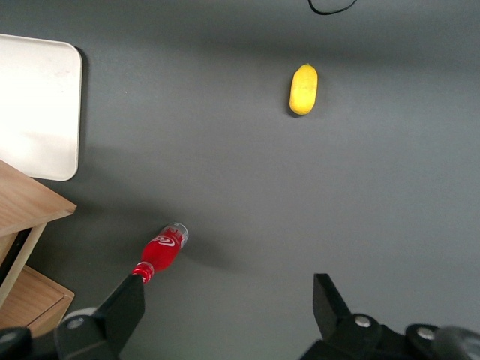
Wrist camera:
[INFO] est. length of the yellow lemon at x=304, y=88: 93 mm.
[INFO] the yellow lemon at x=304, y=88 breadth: 49 mm.
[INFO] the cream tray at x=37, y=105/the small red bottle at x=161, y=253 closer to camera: The small red bottle.
